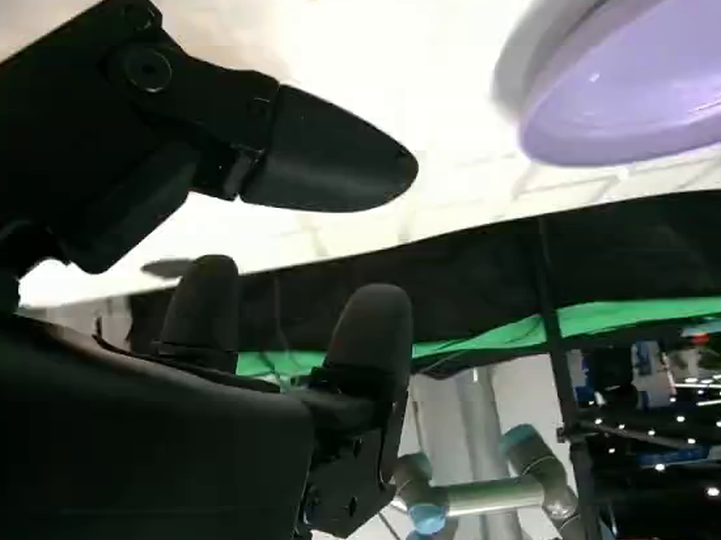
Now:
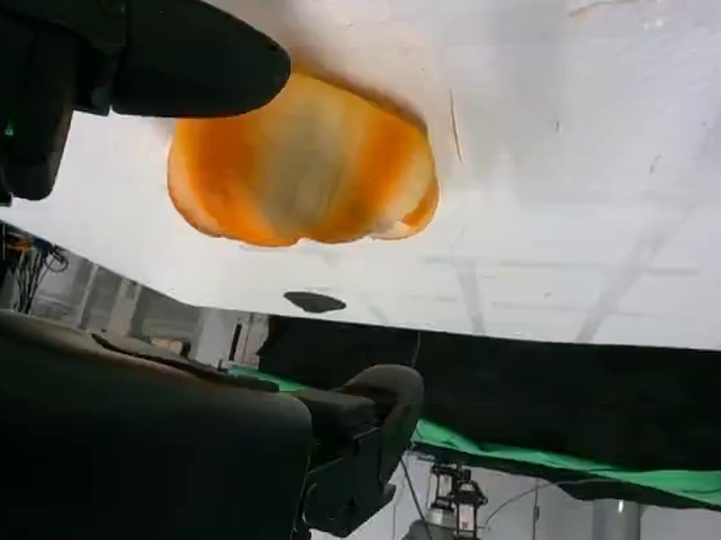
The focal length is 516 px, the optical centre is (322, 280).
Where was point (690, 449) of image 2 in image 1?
[505, 307]
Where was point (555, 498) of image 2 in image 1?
[425, 385]
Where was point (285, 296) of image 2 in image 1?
[143, 269]
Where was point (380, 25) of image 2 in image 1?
[175, 21]
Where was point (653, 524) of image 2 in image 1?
[501, 381]
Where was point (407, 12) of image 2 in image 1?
[194, 9]
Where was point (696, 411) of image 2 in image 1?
[503, 277]
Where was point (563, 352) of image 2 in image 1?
[397, 259]
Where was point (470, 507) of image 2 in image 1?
hidden
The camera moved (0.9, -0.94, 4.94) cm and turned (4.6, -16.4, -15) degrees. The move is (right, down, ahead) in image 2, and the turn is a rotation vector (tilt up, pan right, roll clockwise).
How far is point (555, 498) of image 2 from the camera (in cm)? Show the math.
Match in image 1: (425, 385)
Lens distortion: small
Without the rotation = (425, 385) rotated by (-4.6, 16.4, 15) degrees = (553, 489)
Disparity in y = 489 − 498 = -9 px, too small to triangulate
Depth ≈ 152.3 cm
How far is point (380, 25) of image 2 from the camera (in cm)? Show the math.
Match in image 1: (175, 21)
Lens distortion: small
Without the rotation = (175, 21) rotated by (-4.6, 16.4, 15) degrees = (389, 67)
Disparity in y = 67 − 25 = 42 px
Pixels from centre = 67 − 280 = -213 px
Depth = (focal length × move down − pixels from centre × move ahead) ÷ disparity = (516 × (-0.94) − (-213) × 4.94) ÷ 42 = (-485.04 − (-1052.22)) ÷ 42 = 567.18 ÷ 42 = 13.5 cm
